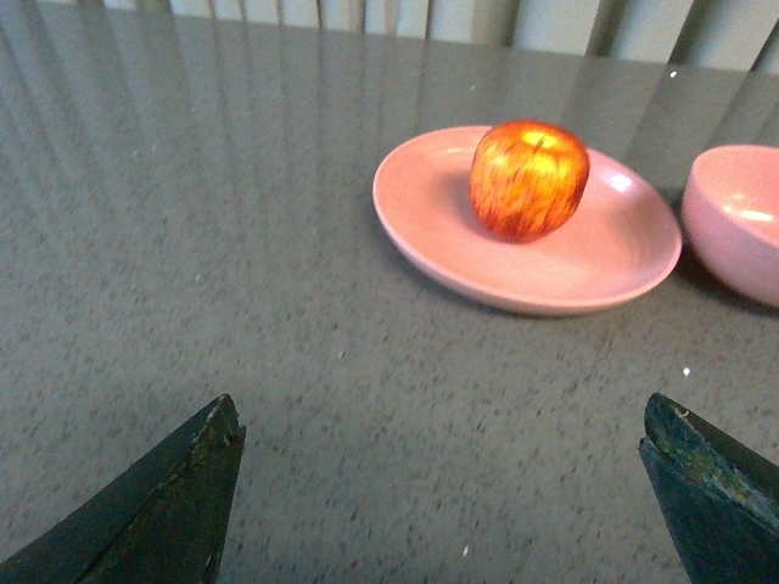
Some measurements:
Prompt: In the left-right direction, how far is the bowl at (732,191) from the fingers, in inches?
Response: My estimate is 9.1 inches to the right.

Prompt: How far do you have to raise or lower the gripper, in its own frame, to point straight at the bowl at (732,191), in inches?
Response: The up/down offset of the bowl at (732,191) from the tool axis, in the gripper's frame, is 1.3 inches down.

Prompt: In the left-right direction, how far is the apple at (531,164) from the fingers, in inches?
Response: My estimate is 2.8 inches to the right.

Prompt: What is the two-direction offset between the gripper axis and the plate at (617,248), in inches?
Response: The gripper should go 5.5 inches to the right and 2.4 inches down.

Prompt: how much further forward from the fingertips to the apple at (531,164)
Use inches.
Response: It's 7.6 inches.

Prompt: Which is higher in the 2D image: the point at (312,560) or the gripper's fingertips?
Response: The gripper's fingertips are higher in the 2D image.

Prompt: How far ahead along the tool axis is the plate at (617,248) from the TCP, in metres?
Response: Roughly 0.213 metres.

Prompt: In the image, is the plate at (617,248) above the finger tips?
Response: Yes.

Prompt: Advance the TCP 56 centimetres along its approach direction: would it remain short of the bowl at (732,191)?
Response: No.

